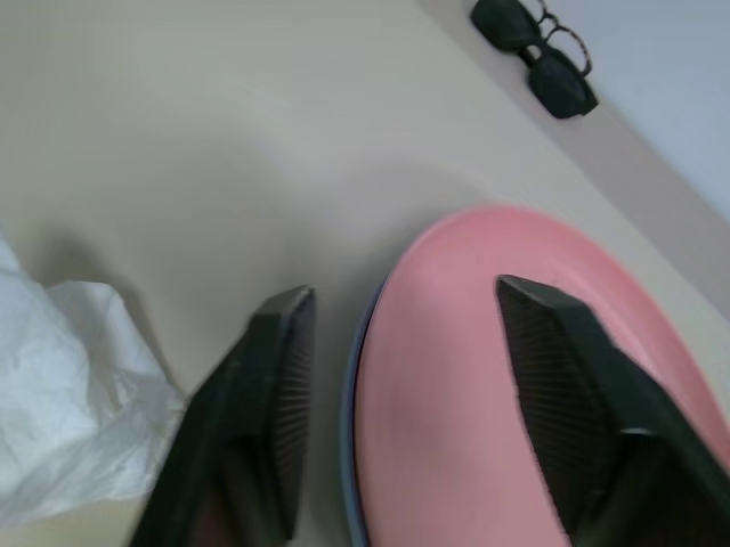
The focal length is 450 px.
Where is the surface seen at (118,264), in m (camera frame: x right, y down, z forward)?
(-0.076, -0.001, 0.140)

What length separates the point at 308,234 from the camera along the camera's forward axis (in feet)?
0.613

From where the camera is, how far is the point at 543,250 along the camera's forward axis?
23.1cm

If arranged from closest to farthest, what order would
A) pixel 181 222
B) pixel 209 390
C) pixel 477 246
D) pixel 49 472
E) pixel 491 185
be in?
pixel 209 390, pixel 49 472, pixel 181 222, pixel 477 246, pixel 491 185

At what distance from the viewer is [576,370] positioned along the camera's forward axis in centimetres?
6.6

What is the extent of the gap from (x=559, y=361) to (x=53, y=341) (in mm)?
96

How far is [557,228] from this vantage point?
23.1cm

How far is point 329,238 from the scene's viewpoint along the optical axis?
0.626 feet

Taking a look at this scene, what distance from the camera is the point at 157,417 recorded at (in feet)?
0.360

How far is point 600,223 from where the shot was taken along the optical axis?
1.144 ft

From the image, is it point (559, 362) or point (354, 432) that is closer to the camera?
point (559, 362)

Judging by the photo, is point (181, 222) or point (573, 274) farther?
point (573, 274)

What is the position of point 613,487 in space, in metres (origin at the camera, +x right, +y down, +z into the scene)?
(0.036, 0.031, 0.063)

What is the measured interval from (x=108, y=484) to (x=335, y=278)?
102 mm

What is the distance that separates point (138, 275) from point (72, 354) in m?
0.054

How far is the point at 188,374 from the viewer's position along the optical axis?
0.441 ft

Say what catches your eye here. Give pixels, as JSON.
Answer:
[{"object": "salmon pink plate", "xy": [451, 382]}]

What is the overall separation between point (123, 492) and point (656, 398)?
116 mm
